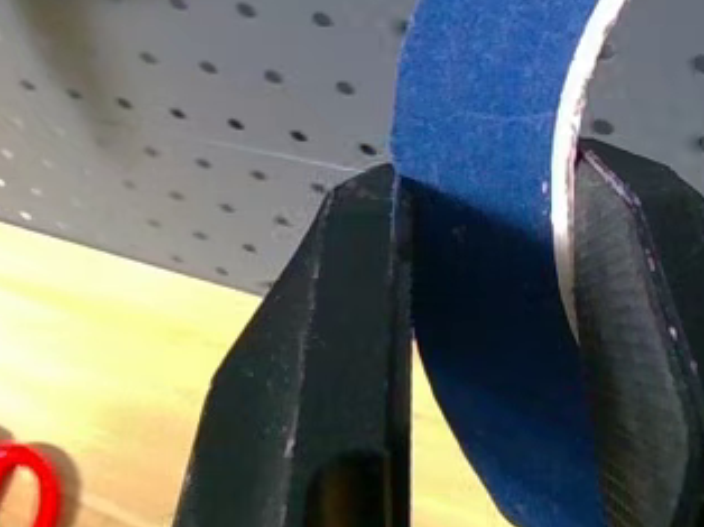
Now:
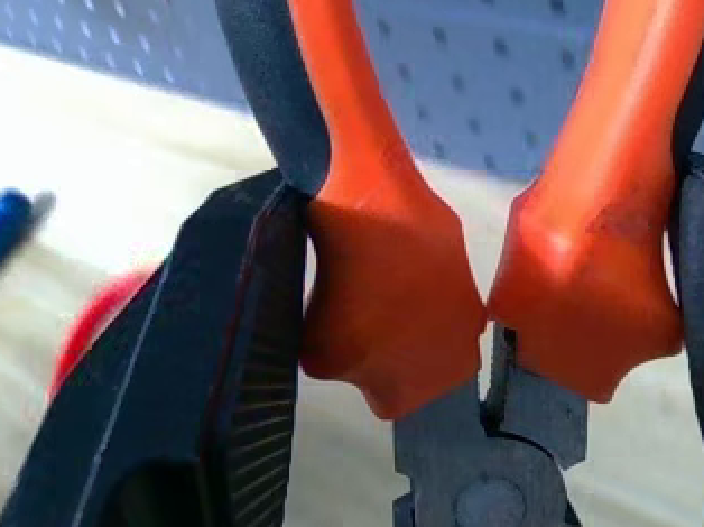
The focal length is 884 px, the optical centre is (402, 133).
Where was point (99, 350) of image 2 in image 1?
on the gripper
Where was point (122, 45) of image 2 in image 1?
out of view
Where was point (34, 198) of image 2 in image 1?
out of view
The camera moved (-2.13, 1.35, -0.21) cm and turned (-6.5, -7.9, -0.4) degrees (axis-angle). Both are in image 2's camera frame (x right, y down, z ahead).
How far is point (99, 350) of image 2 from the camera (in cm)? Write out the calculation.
Match in image 1: it moves with the camera, so can't triangulate
Depth: about 6.8 cm
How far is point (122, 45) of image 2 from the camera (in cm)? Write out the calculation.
Match in image 1: out of view, so can't triangulate
Depth: about 46.7 cm
